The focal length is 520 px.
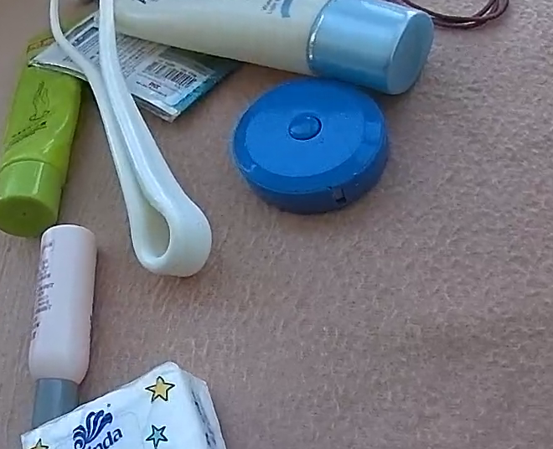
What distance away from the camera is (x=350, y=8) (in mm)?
167

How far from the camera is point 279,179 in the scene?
15.9 cm

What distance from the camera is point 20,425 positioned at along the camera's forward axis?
155 millimetres

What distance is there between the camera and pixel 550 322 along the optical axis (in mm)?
127

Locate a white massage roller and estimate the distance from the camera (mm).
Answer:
[136,135], 176 mm

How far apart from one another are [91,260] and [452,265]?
0.383ft

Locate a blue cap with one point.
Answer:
(369, 43)

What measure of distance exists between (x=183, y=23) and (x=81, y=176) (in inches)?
3.01

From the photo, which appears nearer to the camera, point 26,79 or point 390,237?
point 390,237

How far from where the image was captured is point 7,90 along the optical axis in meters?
0.271

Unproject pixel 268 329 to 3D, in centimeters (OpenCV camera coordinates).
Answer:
(-0.2, 3.0, 14.8)

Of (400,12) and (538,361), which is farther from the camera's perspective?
(400,12)

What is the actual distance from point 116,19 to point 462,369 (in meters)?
0.195

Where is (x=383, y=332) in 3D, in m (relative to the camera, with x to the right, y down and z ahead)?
(0.030, 0.028, 0.138)

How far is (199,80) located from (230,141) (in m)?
0.036

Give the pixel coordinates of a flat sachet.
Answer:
(171,74)

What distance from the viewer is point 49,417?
0.454ft

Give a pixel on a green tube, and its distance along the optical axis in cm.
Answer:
(37,153), 19.4 cm

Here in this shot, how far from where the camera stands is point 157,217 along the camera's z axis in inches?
6.47

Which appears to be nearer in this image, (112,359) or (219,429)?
(219,429)

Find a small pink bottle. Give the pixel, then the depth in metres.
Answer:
(62, 302), 0.154 metres

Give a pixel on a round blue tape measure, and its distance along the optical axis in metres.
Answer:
(309, 144), 0.161 metres

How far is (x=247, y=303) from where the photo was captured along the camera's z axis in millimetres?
154
